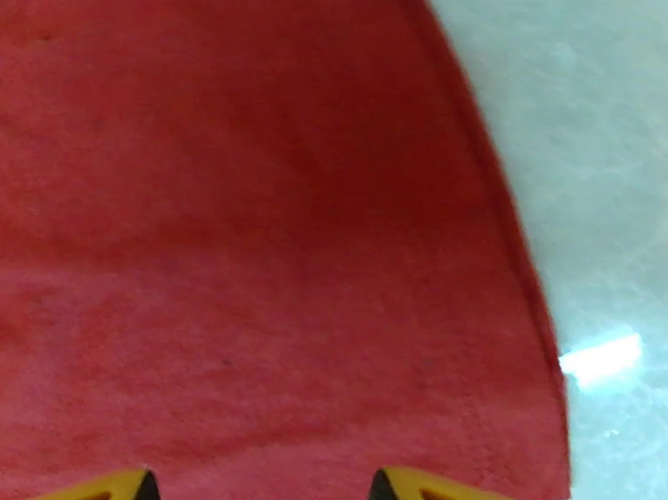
I need the approach-axis distance from the fingertips to the red cloth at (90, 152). Tell me briefly.
=> 80 mm in the pointing direction.
Horizontal alignment with the red cloth requires moving which way, left or right? Tell me briefly.
=> Left for the red cloth.
The red cloth relative to the end effector axis, up/down, as seen from the wrist camera? Tell me briefly.
=> Nudge it 23 mm up.
